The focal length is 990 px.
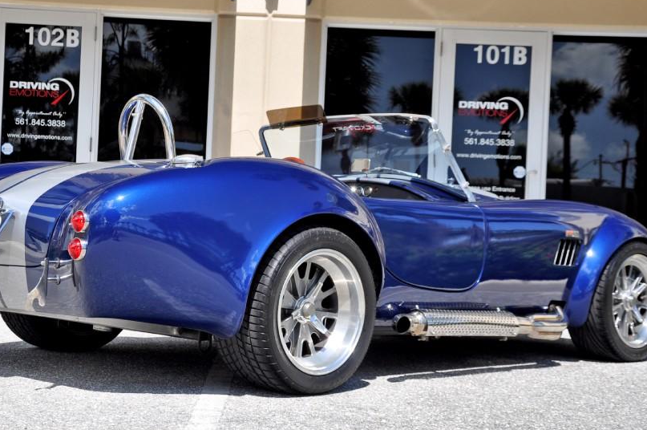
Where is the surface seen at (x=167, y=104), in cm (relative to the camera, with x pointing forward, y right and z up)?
(1024, -163, 115)

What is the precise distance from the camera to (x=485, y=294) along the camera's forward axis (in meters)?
4.87

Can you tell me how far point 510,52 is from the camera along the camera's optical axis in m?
10.2

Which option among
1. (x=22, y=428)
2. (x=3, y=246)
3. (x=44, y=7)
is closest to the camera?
(x=22, y=428)

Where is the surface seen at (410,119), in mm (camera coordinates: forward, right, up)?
(5219, 457, 506)

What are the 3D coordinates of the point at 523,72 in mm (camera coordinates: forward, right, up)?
(10192, 2058, 1462)

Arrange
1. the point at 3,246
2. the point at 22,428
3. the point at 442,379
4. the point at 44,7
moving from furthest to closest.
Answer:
1. the point at 44,7
2. the point at 442,379
3. the point at 3,246
4. the point at 22,428

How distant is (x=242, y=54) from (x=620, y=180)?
160 inches

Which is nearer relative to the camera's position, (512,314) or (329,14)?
(512,314)

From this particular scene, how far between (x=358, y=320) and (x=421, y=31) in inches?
258

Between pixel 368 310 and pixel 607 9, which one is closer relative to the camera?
pixel 368 310

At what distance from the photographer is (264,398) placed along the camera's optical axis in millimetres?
3924

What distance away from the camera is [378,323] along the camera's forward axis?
4423 millimetres

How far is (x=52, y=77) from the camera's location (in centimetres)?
1015

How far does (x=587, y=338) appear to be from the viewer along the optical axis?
5.48 m

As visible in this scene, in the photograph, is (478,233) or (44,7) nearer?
(478,233)

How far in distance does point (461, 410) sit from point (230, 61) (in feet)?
21.5

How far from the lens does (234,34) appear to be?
9.82 metres

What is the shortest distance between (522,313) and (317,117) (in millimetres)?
1482

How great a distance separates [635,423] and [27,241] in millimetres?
2481

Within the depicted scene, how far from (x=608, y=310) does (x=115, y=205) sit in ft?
9.86

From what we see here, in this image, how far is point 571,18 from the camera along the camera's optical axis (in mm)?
10120

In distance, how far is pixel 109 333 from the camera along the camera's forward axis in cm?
516
